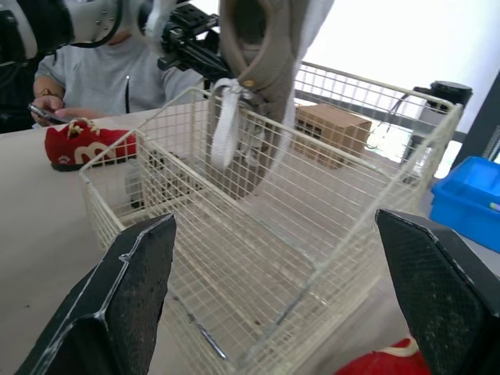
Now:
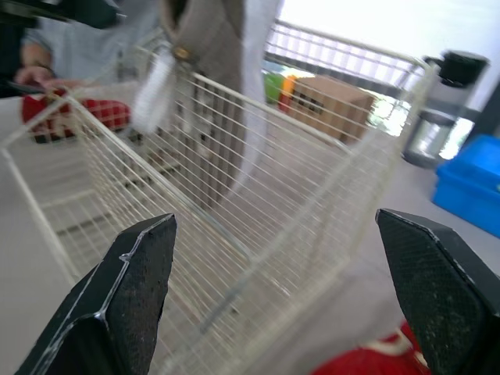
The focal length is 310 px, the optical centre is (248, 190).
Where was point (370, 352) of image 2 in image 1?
[383, 354]
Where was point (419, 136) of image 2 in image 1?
[414, 158]
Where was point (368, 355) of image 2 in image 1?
[382, 357]
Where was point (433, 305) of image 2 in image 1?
on the gripper
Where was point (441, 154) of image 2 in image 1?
[434, 174]
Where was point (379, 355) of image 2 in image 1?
[392, 357]
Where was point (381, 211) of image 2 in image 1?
on the gripper
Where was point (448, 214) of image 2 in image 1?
hidden
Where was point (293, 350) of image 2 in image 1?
[312, 355]
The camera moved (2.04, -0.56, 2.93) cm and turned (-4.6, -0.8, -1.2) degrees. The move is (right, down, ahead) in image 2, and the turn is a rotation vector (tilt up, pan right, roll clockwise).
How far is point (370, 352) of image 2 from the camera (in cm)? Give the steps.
Same point in image 1: (383, 354)
Lens distortion: small
Without the rotation = (383, 354) rotated by (4.6, 0.8, 1.2) degrees = (380, 327)
Disparity in y = 327 - 352 = -25 px
Pixels from centre = 327 - 190 = 137 px
Depth = (focal length * move down - pixels from centre * move ahead) / disparity = (310 * (-0.56) - 137 * 2.93) / (-25) = (-173.6 - 401.41) / (-25) = -575.01 / (-25) = 23.0 cm
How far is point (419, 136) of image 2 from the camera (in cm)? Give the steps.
Same point in image 1: (414, 158)
Lens distortion: small
Without the rotation = (414, 158) rotated by (4.6, 0.8, 1.2) degrees = (422, 136)
Disparity in x = 422 - 419 = 3 px, too small to triangulate
Depth by eye ~ 51.8 cm
